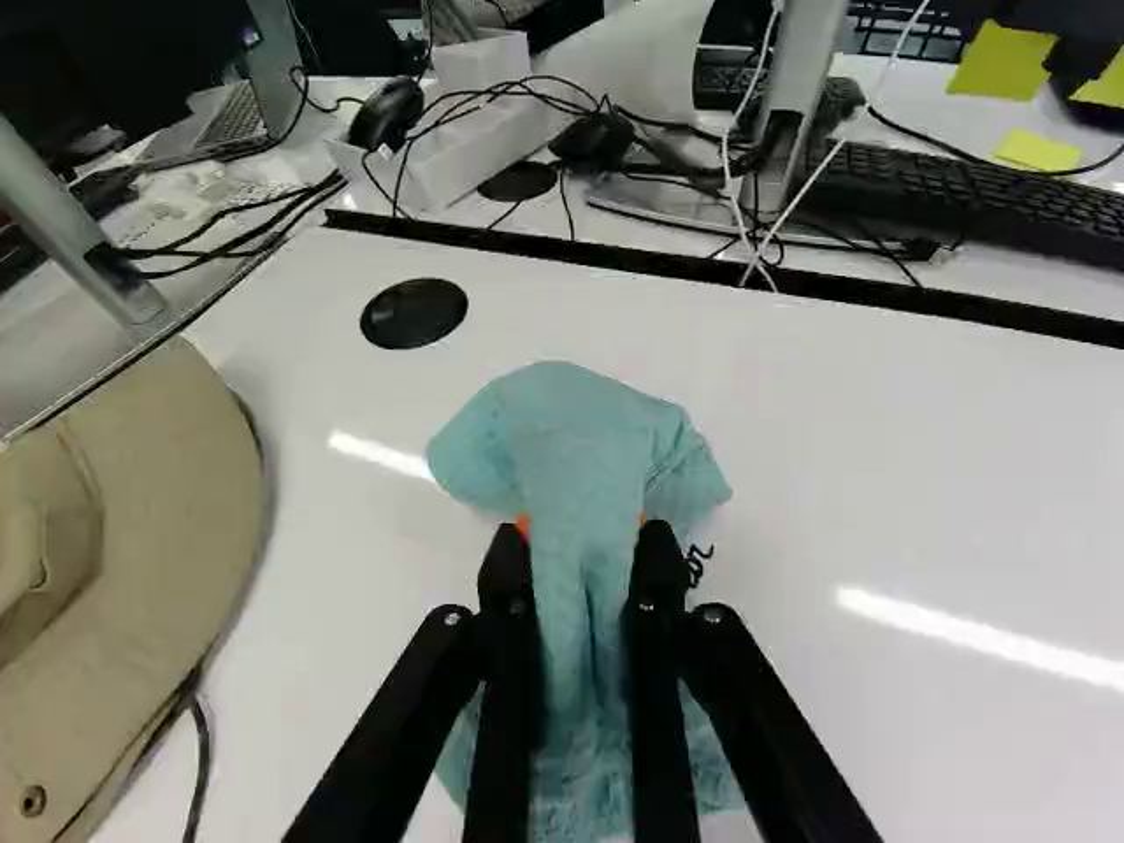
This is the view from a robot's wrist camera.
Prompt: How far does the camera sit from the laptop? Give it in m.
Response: 0.695

